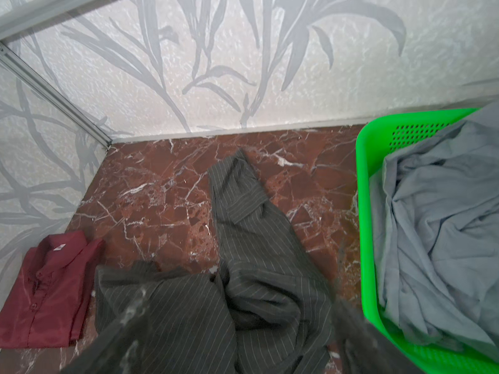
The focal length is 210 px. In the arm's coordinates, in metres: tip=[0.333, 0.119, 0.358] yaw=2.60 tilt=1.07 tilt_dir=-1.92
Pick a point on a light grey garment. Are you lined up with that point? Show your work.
Light grey garment: pixel (460, 255)
Where the gripper would land if lowered straight down: (298, 325)
Gap right in the picture ≈ 0.249 m
Gap up in the picture ≈ 0.080 m
Picture right, in the arm's axes = (cos(yaw), sin(yaw)) = (cos(2.60), sin(2.60)) = (-0.857, 0.516)
Picture up, in the arm's axes = (-sin(yaw), cos(yaw)) = (-0.516, -0.857)
Move = gap right * picture right + gap up * picture up = 0.249 * (-0.857, 0.516) + 0.080 * (-0.516, -0.857) = (-0.255, 0.060) m
Target = tip + move = (0.333, 0.119) + (-0.255, 0.060) = (0.078, 0.179) m
Length of the move = sqrt((-0.255)^2 + 0.060^2) = 0.262 m
Lined up (within 0.02 m)? 0.262 >= 0.02, so no
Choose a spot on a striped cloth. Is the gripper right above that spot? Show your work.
Striped cloth: pixel (244, 319)
Where the gripper would land if lowered straight down: (298, 325)
Gap right in the picture ≈ -0.096 m
Gap up in the picture ≈ 0.010 m
Picture right, in the arm's axes = (cos(yaw), sin(yaw)) = (cos(2.60), sin(2.60)) = (-0.857, 0.516)
Picture up, in the arm's axes = (-sin(yaw), cos(yaw)) = (-0.516, -0.857)
Move = gap right * picture right + gap up * picture up = -0.096 * (-0.857, 0.516) + 0.010 * (-0.516, -0.857) = (0.077, -0.058) m
Target = tip + move = (0.333, 0.119) + (0.077, -0.058) = (0.410, 0.061) m
Length of the move = sqrt(0.077^2 + (-0.058)^2) = 0.096 m
Lined up (within 0.02 m)? 0.096 >= 0.02, so no
